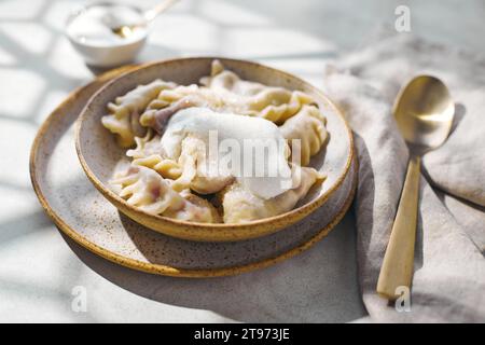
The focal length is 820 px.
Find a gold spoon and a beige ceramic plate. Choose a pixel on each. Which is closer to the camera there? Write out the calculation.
Gold spoon: at (420, 138), depth ≈ 64.3 cm
Beige ceramic plate: at (137, 238), depth ≈ 54.1 cm
Depths: 54.1 < 64.3
Answer: beige ceramic plate
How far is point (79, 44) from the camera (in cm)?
69.9
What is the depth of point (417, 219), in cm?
57.1
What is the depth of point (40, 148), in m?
0.599
